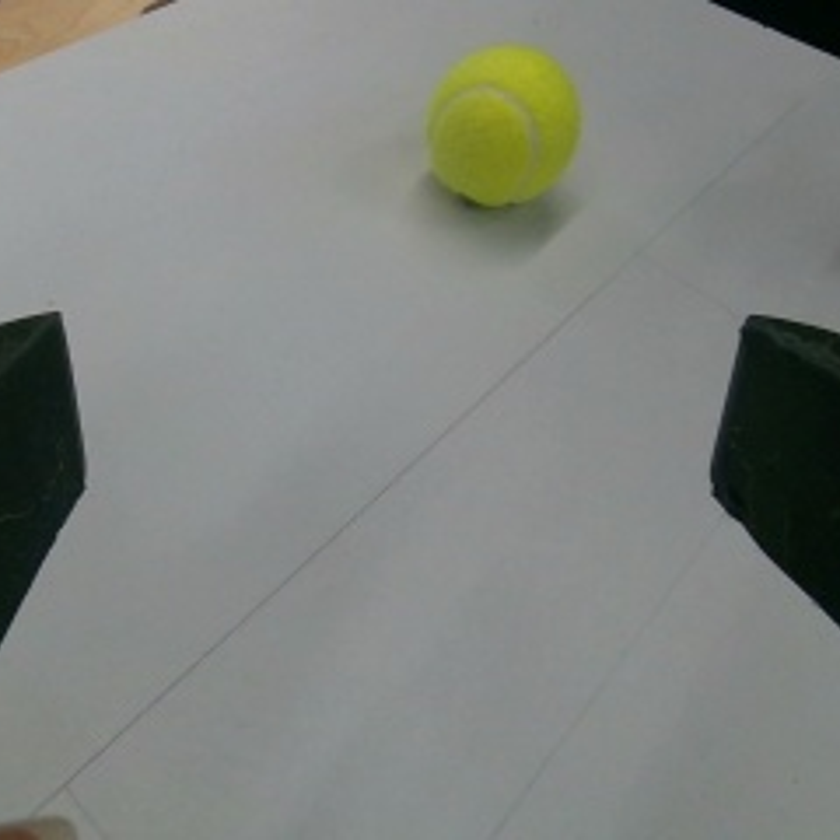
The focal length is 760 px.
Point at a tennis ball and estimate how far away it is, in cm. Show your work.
Pixel: (505, 106)
Edges: (428, 126), (579, 126)
Apparent span = 579 − 428 = 151 px
Physical span ≈ 6.2 cm
Depth = focal length × physical span ÷ apparent span = 760 × 6.2 ÷ 151 = 31.2 cm
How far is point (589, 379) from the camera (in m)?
0.300
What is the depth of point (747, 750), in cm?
22.3
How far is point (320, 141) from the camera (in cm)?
37.1
